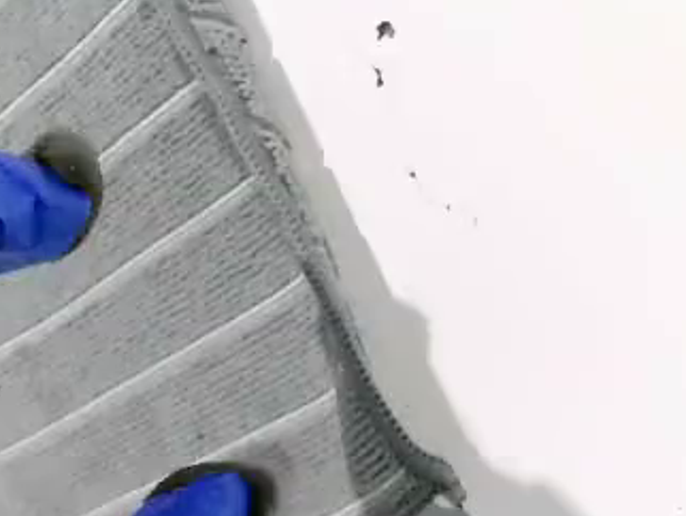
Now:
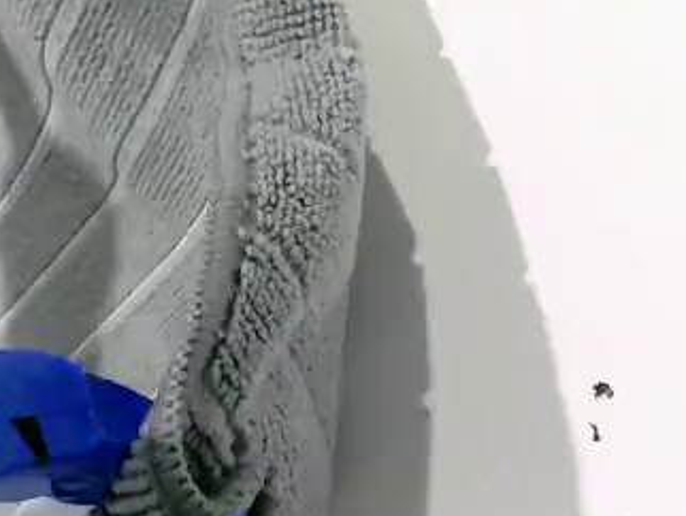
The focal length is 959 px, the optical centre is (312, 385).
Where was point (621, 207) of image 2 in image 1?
out of view
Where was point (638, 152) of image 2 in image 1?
out of view
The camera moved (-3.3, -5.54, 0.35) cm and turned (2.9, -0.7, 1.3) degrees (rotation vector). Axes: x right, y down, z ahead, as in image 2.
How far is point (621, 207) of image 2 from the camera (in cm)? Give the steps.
Match in image 1: out of view, so can't triangulate
Estimated depth ~ 18.3 cm
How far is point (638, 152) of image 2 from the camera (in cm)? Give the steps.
Match in image 1: out of view, so can't triangulate
Estimated depth ~ 18.0 cm
